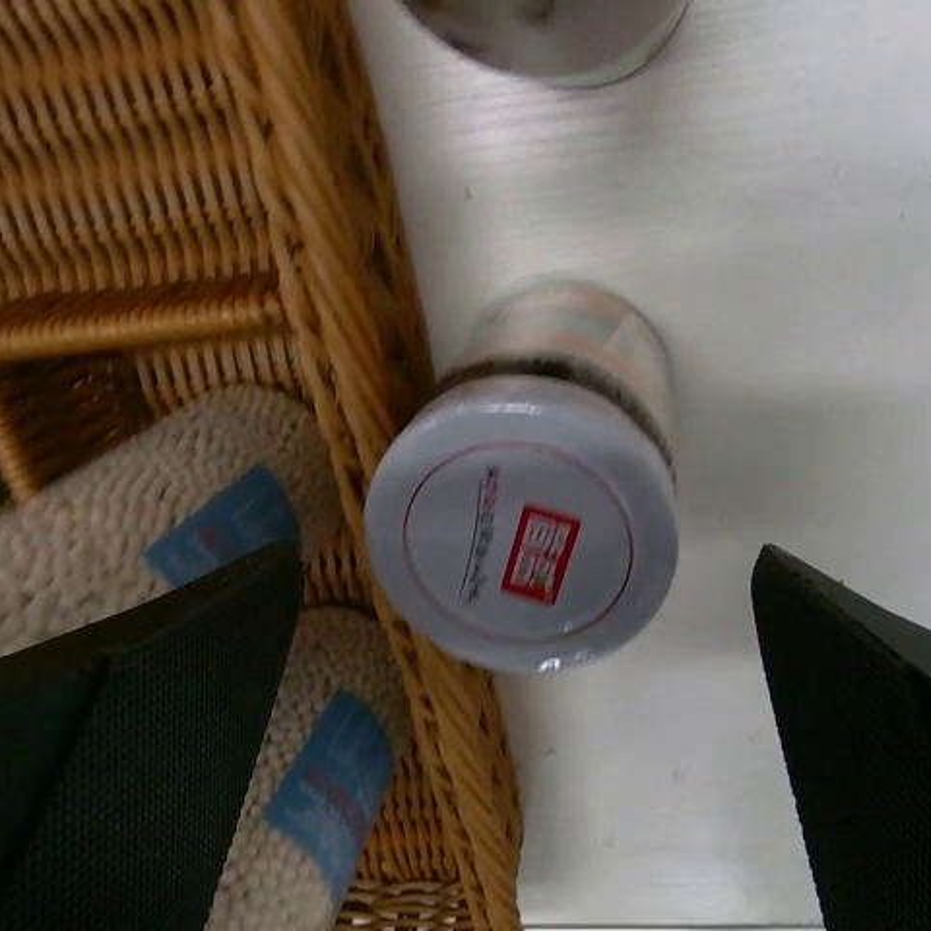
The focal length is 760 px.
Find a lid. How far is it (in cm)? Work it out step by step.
Pixel: (524, 509)
Edge pixels: (367, 523), (675, 523)
Apparent size = 675 - 367 = 308 px
Real size ≈ 5.9 cm
Depth = focal length * real size / apparent size = 760 * 5.9 / 308 = 14.6 cm
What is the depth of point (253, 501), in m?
0.19
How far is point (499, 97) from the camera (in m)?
0.20
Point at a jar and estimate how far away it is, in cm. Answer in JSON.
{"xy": [567, 43], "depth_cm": 11.0}
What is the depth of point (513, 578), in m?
0.15
